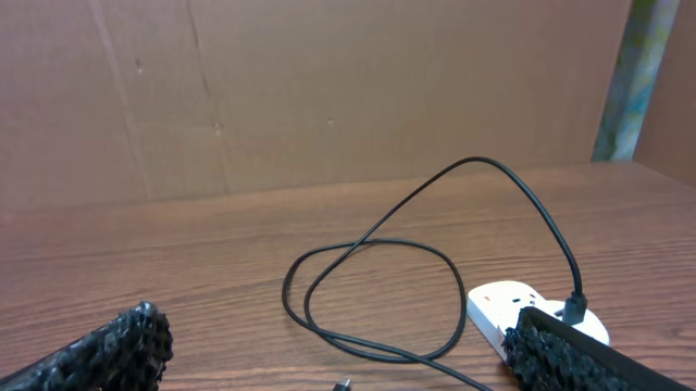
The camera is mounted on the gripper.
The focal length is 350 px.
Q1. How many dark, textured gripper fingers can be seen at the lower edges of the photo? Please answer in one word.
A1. Two

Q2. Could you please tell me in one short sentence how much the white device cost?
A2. I'm afraid the photo can't tell me what the white device cost.

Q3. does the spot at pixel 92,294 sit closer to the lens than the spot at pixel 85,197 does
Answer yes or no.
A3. yes

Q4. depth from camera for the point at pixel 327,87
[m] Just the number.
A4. 0.578

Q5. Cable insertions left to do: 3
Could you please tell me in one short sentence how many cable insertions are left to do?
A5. There are 3 cable insertions left to do.

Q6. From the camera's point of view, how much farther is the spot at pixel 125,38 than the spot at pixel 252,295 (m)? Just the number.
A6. 0.149

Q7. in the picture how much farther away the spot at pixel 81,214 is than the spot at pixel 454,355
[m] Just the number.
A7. 0.313

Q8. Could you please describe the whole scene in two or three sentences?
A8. A black cable lies looped on a brown wood-grain surface, with one end rising and arching over to plug into a white device on the right. Plain brown panels stand behind and to the right of the surface, with a strip of blue-green pattern showing between them. Two dark, textured gripper fingers reach in from the lower corners.

